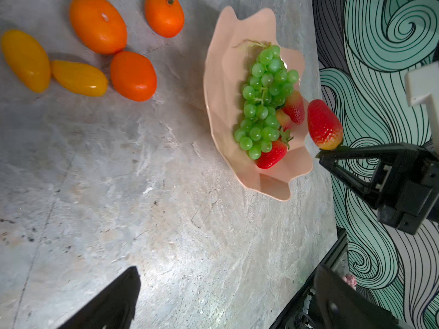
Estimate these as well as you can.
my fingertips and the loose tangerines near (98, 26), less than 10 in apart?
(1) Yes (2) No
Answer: 1
